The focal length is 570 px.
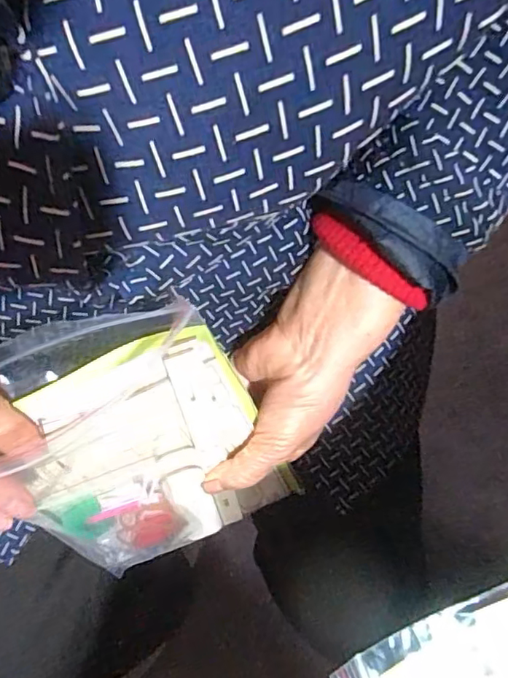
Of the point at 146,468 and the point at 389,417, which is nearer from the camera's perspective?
the point at 146,468

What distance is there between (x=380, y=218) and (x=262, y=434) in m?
0.136

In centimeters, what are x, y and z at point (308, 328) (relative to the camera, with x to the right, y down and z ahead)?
(3.1, -0.6, 32.6)

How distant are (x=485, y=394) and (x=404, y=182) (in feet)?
2.655

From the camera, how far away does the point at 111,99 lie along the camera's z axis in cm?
14.1

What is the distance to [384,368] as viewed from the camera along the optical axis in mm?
395

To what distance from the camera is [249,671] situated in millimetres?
835

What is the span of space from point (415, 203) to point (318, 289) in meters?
0.069

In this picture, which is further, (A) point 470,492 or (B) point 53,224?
(A) point 470,492

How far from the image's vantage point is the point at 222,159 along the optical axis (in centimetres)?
15.3

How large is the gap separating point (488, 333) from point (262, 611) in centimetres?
60.5

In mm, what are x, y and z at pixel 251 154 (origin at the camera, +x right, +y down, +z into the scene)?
(-1, -49, 155)

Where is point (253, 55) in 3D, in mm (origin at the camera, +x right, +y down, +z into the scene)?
(0, -66, 137)

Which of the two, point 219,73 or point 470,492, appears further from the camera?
point 470,492

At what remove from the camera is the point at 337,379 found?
1.070 feet

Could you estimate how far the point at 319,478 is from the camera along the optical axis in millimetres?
399

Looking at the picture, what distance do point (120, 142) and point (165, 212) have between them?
2.3cm

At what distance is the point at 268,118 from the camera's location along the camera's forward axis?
5.84 inches

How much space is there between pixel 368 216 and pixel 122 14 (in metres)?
0.187

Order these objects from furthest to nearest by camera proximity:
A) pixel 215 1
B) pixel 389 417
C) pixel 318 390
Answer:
pixel 389 417 > pixel 318 390 > pixel 215 1

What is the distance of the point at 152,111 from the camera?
143 millimetres

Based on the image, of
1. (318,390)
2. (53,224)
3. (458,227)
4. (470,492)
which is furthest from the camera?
(470,492)

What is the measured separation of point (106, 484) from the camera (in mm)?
327
